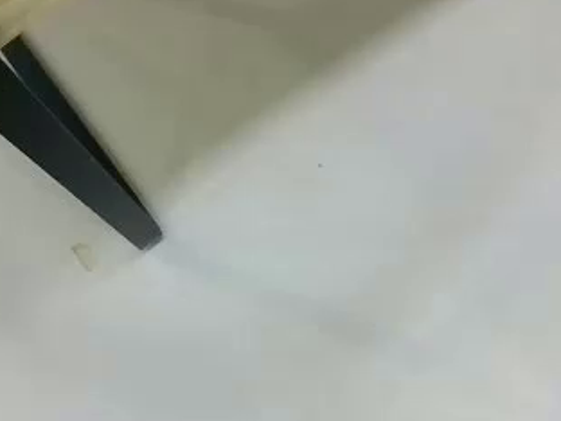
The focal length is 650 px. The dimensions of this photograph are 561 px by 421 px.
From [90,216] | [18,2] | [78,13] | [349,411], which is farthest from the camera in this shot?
[78,13]

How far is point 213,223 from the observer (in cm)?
25.0

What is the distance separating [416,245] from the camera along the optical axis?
24.5cm

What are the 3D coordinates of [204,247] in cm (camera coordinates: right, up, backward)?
(-2.9, -1.4, -24.8)

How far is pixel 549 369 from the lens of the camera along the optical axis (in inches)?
9.07

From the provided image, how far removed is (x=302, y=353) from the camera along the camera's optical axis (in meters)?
0.236

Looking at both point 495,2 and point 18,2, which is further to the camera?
point 495,2

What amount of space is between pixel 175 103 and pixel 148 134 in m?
0.017

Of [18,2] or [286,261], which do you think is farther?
[286,261]

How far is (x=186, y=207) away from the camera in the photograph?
9.93 inches

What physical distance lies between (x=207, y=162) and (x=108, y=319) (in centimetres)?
7.2

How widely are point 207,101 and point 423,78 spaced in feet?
0.290

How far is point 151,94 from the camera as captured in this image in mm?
266

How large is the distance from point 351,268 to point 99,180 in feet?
0.350

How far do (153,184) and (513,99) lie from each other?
15.1 cm

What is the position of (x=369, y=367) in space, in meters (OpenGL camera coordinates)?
(0.033, -0.056, -0.233)

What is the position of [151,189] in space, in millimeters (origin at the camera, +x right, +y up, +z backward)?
(-50, 9, -255)

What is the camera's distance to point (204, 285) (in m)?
0.244

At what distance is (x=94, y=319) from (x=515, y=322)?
161 millimetres

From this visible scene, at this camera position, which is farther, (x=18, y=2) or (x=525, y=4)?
(x=525, y=4)

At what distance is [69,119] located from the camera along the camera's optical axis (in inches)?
10.29

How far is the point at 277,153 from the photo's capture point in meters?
0.256

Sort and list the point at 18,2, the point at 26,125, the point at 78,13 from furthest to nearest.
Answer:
the point at 78,13 > the point at 26,125 > the point at 18,2
